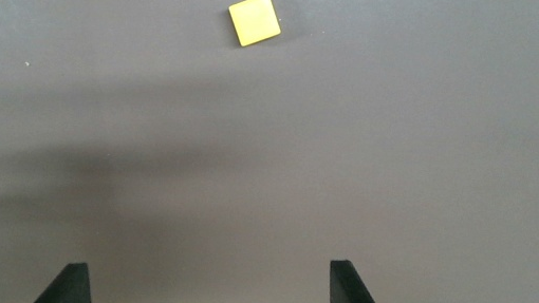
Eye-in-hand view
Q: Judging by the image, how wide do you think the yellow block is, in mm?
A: 52 millimetres.
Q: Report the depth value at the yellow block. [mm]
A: 491 millimetres.
